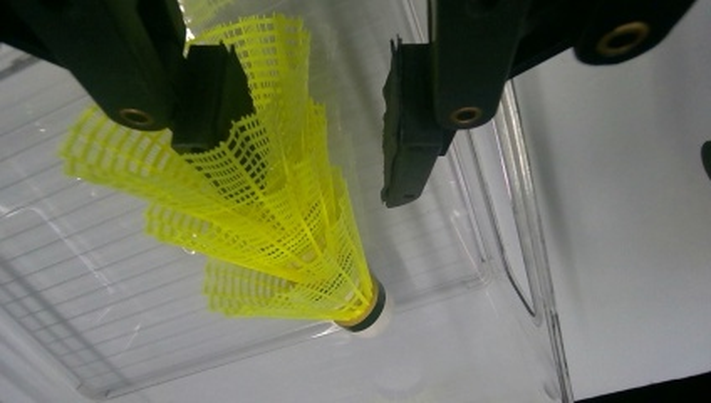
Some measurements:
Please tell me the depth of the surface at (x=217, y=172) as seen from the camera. roughly 3.0 inches
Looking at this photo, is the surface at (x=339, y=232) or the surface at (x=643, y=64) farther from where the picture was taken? the surface at (x=643, y=64)
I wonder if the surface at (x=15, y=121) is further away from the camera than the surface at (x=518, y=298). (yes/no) no
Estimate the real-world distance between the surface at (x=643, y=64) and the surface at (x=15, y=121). roughly 10.0 inches
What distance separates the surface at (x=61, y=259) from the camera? roughly 7.1 inches
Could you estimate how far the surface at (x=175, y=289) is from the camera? roughly 7.5 inches
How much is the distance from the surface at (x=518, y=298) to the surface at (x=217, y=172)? roughly 6.7 inches
